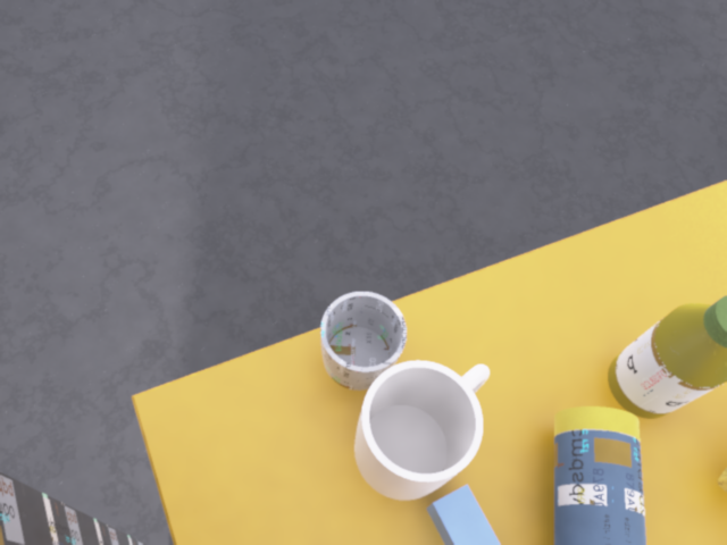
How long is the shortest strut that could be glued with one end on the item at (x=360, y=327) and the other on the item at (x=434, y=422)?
around 9 mm
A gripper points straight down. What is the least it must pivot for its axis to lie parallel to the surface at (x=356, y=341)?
around 90 degrees
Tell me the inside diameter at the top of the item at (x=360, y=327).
around 51 mm
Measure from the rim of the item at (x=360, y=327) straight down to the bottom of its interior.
around 47 mm
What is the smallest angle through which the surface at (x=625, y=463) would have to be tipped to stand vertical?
around 74 degrees
